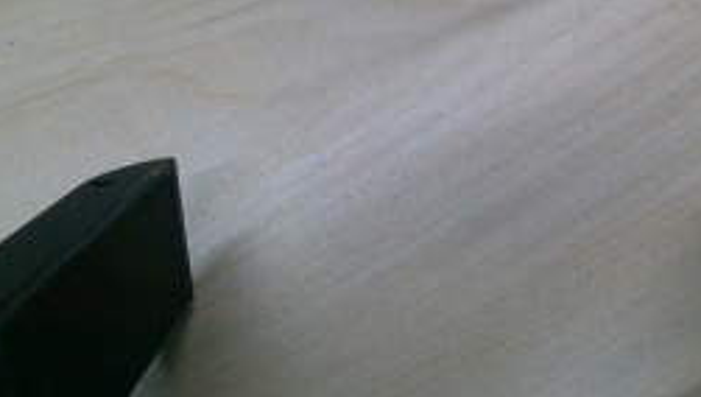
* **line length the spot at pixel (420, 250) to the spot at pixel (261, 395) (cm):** 3.4
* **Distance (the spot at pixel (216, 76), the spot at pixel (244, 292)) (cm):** 4.3
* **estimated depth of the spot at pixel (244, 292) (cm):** 10.5
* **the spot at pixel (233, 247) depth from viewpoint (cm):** 10.8
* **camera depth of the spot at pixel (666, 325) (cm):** 9.4
